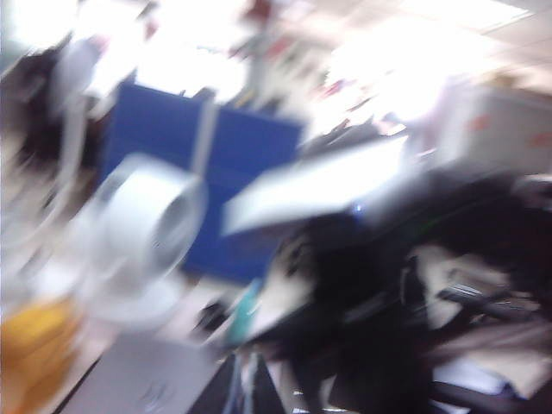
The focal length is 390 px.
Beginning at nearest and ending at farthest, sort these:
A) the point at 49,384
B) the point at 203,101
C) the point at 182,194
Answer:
the point at 49,384 → the point at 182,194 → the point at 203,101

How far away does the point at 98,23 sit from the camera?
4370mm

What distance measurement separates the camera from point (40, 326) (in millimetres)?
526

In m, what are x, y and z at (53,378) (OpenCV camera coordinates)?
(-0.332, 0.245, 0.566)

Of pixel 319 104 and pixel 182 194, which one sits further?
pixel 319 104

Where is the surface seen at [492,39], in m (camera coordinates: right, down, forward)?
(2.355, -1.907, 4.438)

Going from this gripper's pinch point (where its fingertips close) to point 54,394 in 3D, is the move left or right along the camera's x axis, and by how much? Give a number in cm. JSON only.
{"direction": "left", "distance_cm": 33.0}

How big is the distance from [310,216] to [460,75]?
506.9 cm

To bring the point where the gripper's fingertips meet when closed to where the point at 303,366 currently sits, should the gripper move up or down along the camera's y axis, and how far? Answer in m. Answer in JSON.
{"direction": "down", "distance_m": 0.037}

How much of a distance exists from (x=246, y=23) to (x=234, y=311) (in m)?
4.30

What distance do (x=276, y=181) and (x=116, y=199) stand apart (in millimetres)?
631

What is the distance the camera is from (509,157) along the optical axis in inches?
185.05

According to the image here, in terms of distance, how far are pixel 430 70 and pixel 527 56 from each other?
1087 mm

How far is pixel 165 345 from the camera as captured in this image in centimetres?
72.4

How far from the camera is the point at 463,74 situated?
4.54 metres

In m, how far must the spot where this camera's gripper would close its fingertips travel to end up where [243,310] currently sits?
0.73

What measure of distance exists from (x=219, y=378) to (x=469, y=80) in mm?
5192

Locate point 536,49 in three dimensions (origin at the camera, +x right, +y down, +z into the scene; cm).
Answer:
(287.5, -179.9, 444.3)

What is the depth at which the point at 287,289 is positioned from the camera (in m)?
2.94

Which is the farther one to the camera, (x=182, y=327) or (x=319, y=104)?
(x=319, y=104)

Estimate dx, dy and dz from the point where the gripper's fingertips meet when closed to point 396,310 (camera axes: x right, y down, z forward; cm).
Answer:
(6.2, 1.0, 8.8)

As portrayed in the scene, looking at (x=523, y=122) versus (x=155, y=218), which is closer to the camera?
(x=155, y=218)

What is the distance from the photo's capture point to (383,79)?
4568mm

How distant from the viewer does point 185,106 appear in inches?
102.70

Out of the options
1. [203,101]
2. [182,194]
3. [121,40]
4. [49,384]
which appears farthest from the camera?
[121,40]

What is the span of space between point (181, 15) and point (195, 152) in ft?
8.48

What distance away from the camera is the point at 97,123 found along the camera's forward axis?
11.364 feet
